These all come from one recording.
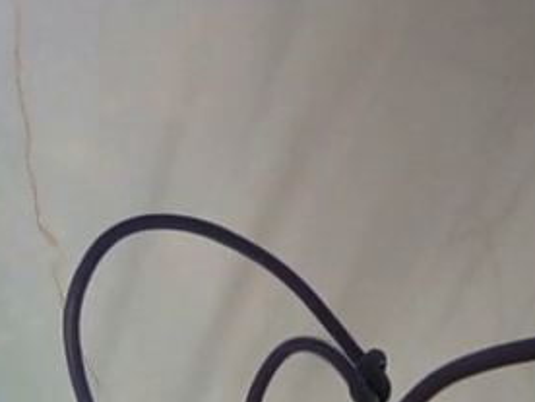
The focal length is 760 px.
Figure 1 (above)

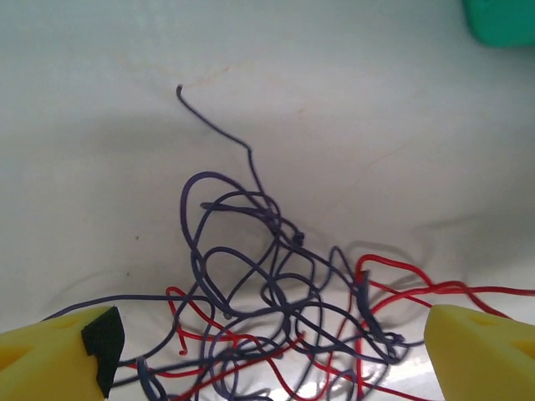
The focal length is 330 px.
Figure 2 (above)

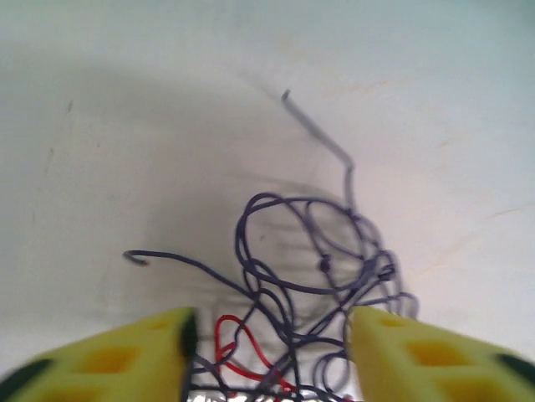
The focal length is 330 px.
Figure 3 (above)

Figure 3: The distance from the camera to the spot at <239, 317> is 13.3 cm.
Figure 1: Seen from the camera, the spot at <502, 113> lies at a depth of 13.3 cm.
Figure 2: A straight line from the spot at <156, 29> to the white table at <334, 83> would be 9.2 cm long.
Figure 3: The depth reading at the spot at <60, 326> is 11.8 cm.
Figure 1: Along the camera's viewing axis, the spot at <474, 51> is 13.5 cm out.
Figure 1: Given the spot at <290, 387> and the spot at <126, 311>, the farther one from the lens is the spot at <126, 311>.
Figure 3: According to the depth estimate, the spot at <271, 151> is 14.0 cm from the camera.
